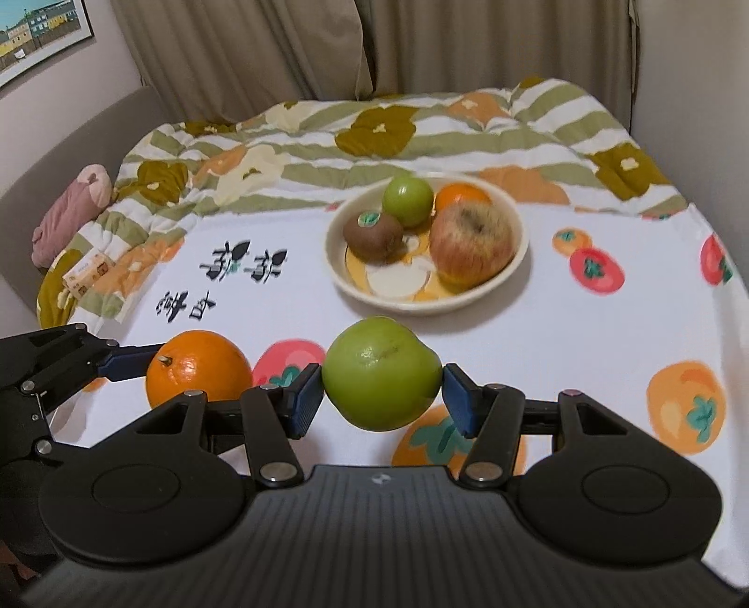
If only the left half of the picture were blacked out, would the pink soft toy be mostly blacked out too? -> yes
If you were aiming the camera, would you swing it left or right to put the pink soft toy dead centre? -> left
